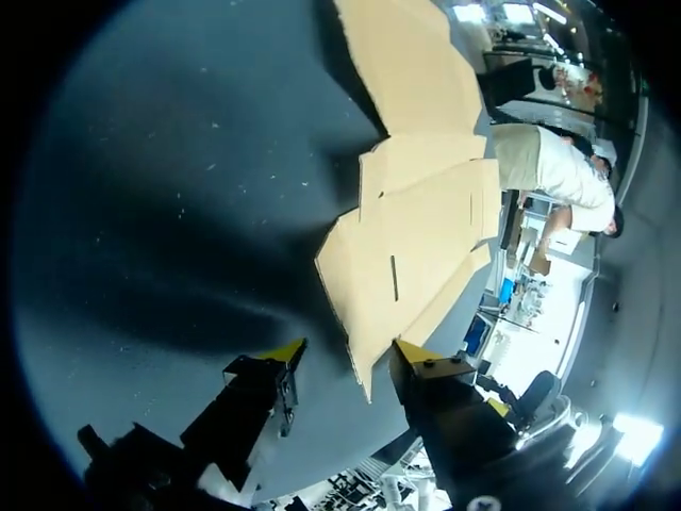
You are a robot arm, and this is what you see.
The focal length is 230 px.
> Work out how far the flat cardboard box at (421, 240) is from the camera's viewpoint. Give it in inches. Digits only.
7.7
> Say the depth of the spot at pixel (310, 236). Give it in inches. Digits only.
4.3
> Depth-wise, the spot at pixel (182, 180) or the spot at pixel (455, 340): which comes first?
spot at pixel (182, 180)
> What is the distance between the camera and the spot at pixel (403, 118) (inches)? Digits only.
5.1
